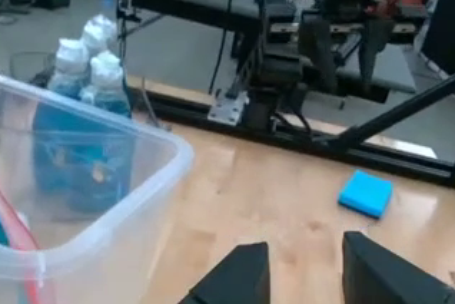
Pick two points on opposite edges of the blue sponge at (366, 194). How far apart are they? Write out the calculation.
Actual span ≈ 6.3 cm
Opposite edges: (345, 186), (388, 202)
Apparent span = √((388 - 345)² + (202 - 186)²) = 46 px
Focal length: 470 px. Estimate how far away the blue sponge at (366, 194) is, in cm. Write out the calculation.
Distance = focal length · actual span / apparent span = 470 · 6.3 / 46 = 64.4 cm
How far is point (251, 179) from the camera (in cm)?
65.7
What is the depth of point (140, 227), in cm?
32.1
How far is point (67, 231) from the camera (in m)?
0.467
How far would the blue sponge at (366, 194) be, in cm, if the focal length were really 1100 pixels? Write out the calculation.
Distance = focal length · actual span / apparent span = 1100 · 6.3 / 46 = 150.7 cm
